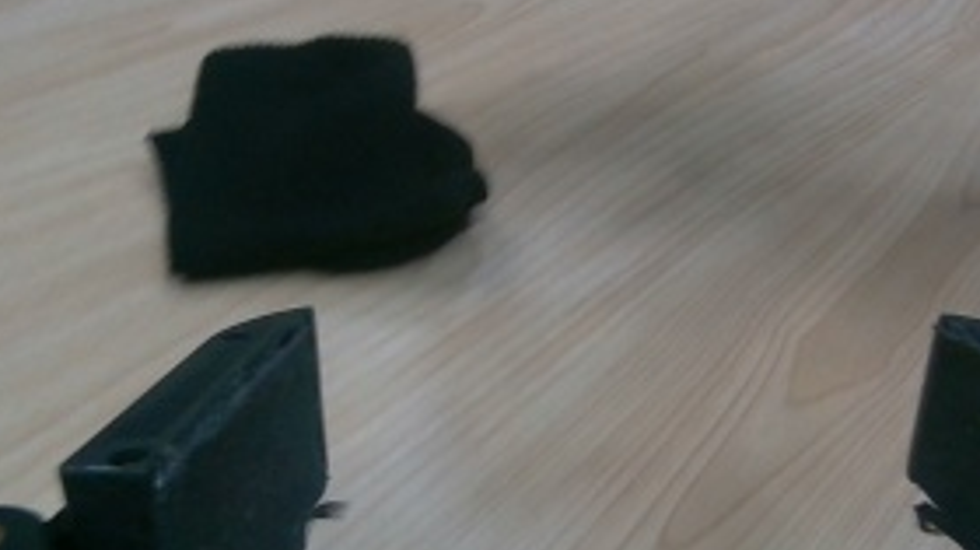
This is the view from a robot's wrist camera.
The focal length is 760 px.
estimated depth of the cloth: 22 centimetres
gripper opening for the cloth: 9 centimetres
